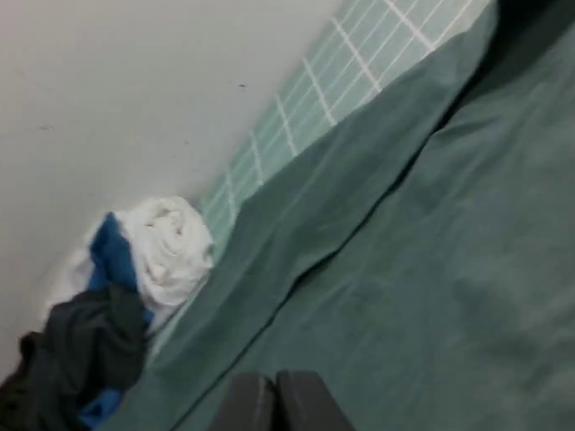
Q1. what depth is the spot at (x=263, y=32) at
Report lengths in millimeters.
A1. The depth is 746 millimeters.

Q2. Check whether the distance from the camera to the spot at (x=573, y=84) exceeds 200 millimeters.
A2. Yes

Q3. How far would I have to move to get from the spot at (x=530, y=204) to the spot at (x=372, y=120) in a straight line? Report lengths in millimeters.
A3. Just about 166 millimeters.

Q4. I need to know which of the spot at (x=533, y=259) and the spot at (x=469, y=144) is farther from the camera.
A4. The spot at (x=469, y=144) is the farther one.

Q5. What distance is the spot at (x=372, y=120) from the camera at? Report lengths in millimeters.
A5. It's about 502 millimeters away.

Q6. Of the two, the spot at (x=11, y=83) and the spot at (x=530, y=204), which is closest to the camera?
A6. the spot at (x=530, y=204)

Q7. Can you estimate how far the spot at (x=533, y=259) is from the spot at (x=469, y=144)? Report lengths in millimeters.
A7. 106 millimeters or so.

